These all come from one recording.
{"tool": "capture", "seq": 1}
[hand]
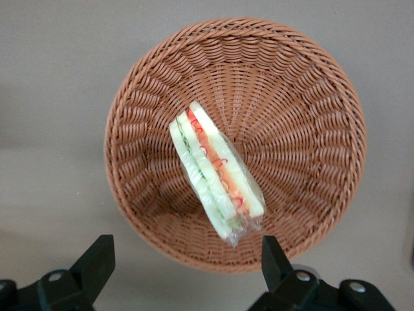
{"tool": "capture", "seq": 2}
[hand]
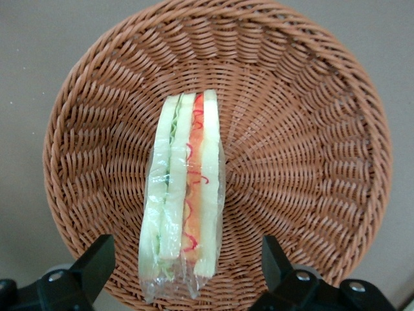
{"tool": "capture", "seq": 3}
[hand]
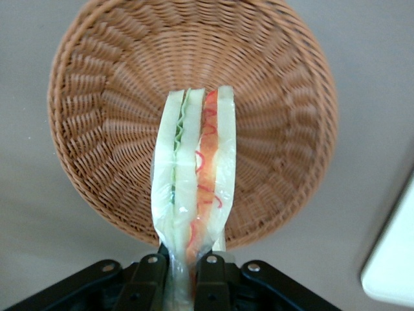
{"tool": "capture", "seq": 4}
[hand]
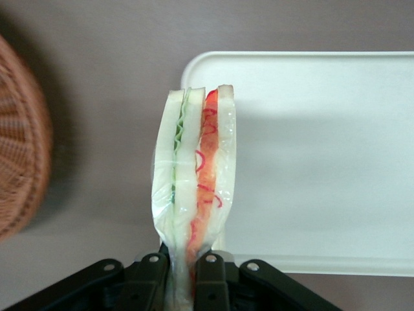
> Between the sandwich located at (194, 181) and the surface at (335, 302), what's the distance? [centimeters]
~34.7 centimetres
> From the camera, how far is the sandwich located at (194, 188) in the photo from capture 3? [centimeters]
~13.1 centimetres
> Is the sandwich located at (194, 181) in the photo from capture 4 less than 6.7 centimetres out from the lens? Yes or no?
no
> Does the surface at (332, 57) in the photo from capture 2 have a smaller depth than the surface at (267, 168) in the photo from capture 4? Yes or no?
yes
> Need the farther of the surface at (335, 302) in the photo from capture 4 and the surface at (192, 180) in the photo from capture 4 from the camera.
the surface at (335, 302) in the photo from capture 4
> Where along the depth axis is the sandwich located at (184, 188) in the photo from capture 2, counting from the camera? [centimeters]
~15.9 centimetres
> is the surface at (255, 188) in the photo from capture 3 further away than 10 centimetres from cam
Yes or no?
yes
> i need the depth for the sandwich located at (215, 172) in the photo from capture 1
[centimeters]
~23.4 centimetres
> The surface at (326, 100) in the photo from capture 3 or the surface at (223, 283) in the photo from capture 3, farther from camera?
the surface at (326, 100) in the photo from capture 3
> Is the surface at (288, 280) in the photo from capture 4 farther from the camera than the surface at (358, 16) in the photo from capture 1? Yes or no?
no
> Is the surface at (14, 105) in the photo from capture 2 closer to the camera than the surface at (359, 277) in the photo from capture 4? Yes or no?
yes
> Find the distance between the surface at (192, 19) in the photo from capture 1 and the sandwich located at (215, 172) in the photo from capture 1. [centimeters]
~19.2 centimetres
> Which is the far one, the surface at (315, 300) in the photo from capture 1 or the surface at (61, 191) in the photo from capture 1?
the surface at (61, 191) in the photo from capture 1
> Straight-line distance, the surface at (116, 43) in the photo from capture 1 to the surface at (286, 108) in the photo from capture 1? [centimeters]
~22.2 centimetres
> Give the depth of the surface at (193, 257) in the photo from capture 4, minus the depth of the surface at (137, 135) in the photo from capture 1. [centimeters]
-18.2 centimetres
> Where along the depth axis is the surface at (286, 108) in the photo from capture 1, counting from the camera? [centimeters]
~30.7 centimetres
